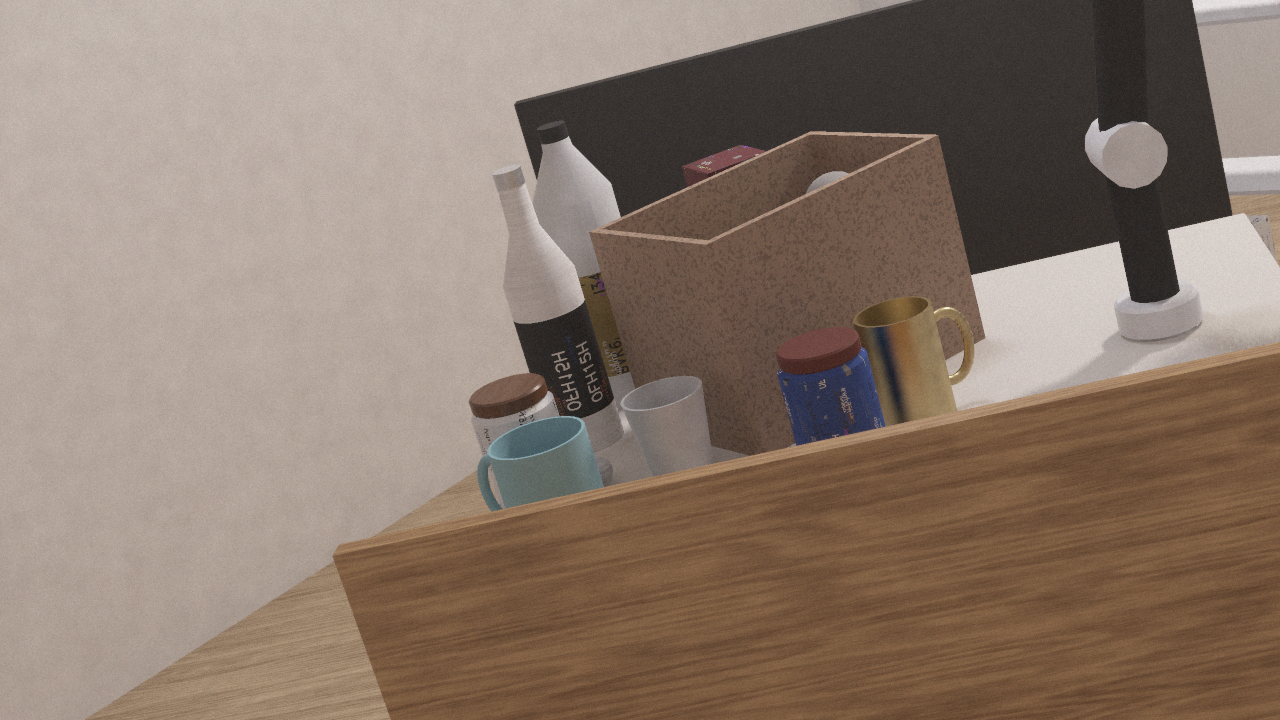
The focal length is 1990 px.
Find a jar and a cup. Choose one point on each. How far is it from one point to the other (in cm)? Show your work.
Jar: at (828, 385), depth: about 173.8 cm
Cup: at (670, 424), depth: about 184.1 cm
Difference in the image plane: about 14.1 cm
Depth difference = 184.1 - 173.8 = 10.3 cm
Distance = sqrt(difference in the image plane^2 + depth difference^2) = sqrt(14.1^2 + 10.3^2) = 17.5 cm
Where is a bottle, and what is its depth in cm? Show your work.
Position in the image: (554, 316)
Edges: (513, 320), (584, 299)
Apparent span = sqrt((584 - 513)^2 + (320 - 299)^2) = 74 px
True span: about 7.5 cm
Depth = focal length * true span / apparent span = 1990 * 7.5 / 74 = 201.7 cm
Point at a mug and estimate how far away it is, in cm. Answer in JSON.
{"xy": [911, 357], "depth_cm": 182.5}
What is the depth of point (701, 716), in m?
1.522
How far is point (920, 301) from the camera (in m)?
1.865
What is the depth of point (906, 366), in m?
1.827
